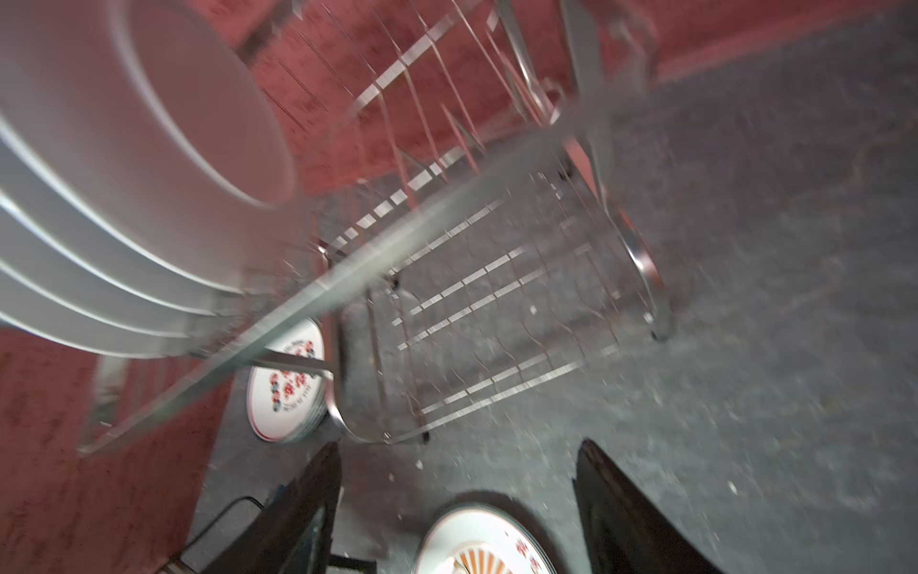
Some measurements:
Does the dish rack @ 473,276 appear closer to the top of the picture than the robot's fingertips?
yes

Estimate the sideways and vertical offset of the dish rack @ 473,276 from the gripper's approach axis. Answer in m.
0.027 meters to the right, then 0.118 meters down

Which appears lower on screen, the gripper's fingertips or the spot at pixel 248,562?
the spot at pixel 248,562

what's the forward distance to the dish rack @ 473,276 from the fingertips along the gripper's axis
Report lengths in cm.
36.7 centimeters

